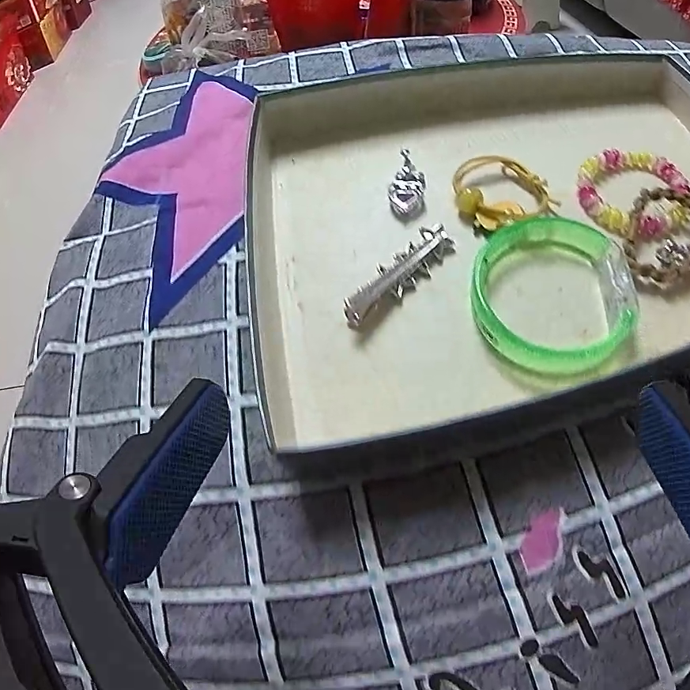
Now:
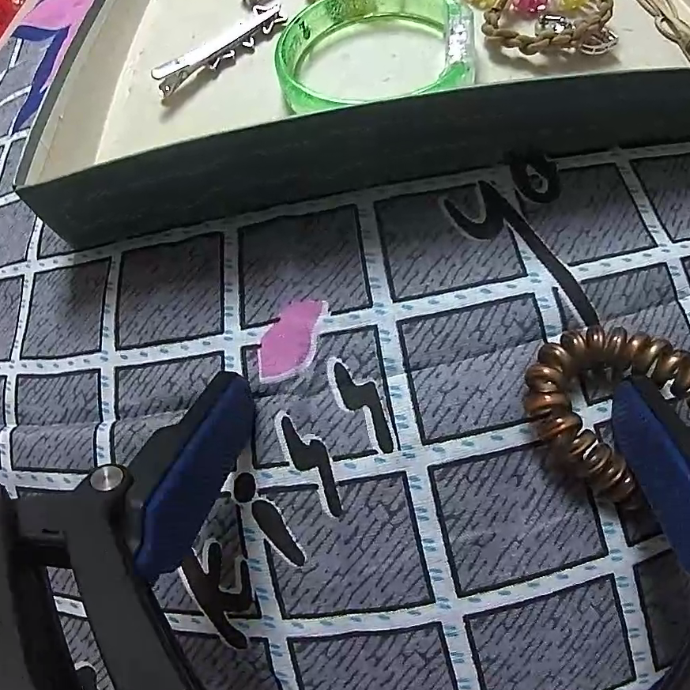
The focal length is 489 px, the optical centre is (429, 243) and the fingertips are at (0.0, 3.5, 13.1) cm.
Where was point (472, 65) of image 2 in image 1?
[635, 312]
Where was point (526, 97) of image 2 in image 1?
[683, 353]
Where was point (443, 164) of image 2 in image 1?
[618, 391]
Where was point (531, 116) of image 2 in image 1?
[682, 360]
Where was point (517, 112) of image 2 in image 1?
[675, 360]
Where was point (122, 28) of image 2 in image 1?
[265, 230]
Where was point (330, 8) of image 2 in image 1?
[502, 242]
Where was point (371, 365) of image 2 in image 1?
[601, 546]
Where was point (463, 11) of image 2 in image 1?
[608, 246]
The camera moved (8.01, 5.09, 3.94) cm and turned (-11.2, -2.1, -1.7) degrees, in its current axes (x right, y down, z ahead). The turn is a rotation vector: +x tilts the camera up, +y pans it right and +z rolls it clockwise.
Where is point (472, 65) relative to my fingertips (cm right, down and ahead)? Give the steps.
Same point in image 1: (635, 312)
Lens distortion: too large to triangulate
Depth ≈ 15.4 cm
Right of the camera ≈ 1.4 cm
Down from the camera ≈ -5.9 cm
From the fingertips = (right, down, depth) - fingertips = (1.4, -5.9, 15.4) - (0.0, 3.5, 13.1) = (1.4, -9.4, 2.3) cm
Would the fingertips close on that exact spot? no
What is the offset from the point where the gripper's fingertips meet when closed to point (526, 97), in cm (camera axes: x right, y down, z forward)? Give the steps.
Same point in image 1: (683, 353)
Lens distortion: too large to triangulate
Depth ≈ 12.6 cm
Right of the camera ≈ 2.6 cm
Down from the camera ≈ -4.0 cm
From the fingertips = (right, down, depth) - fingertips = (2.6, -4.0, 12.6) - (0.0, 3.5, 13.1) = (2.6, -7.5, -0.5) cm
Would the fingertips close on that exact spot? no
